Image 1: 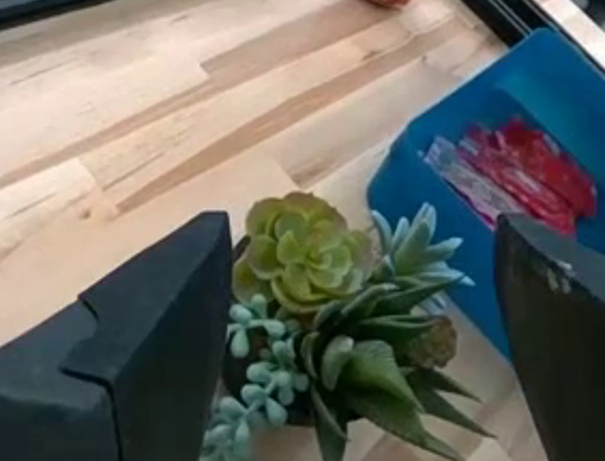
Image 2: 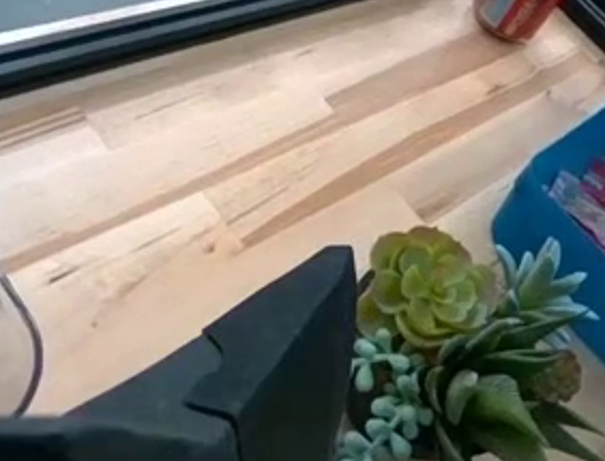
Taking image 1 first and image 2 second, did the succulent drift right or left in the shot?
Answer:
right
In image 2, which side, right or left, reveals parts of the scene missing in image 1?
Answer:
left
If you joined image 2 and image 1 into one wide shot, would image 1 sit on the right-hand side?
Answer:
yes
